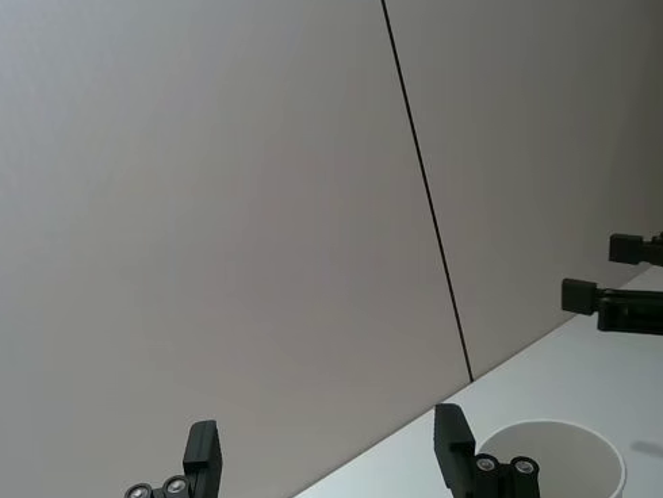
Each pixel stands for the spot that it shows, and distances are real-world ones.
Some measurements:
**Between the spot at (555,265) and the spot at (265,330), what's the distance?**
38.4 cm

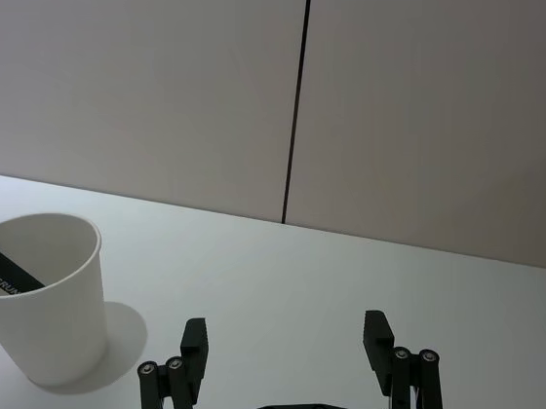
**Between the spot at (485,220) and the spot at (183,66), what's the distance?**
37.7 cm

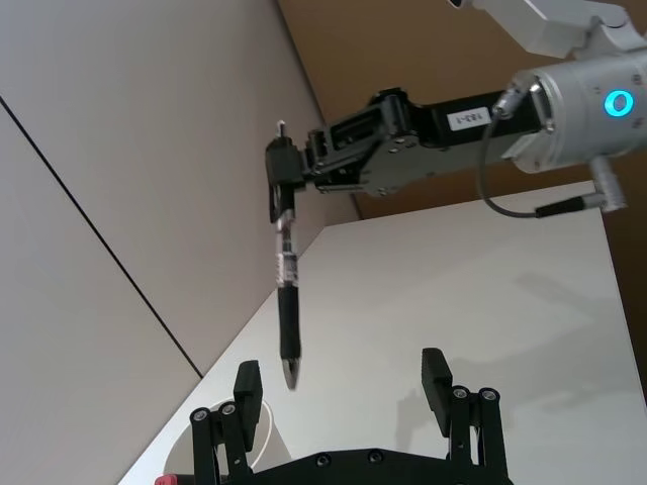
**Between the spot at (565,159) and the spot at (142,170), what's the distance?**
48.3 cm

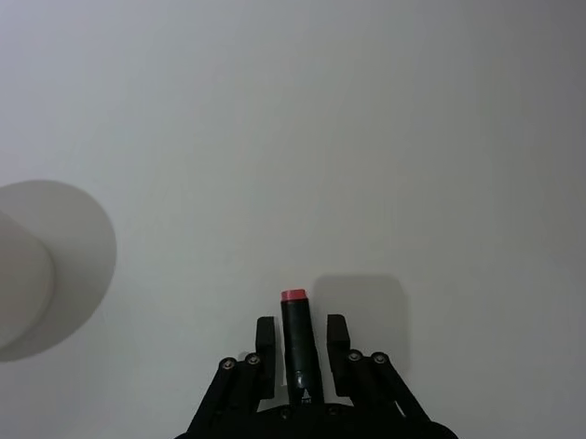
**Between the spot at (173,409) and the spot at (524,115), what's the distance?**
27.5 cm

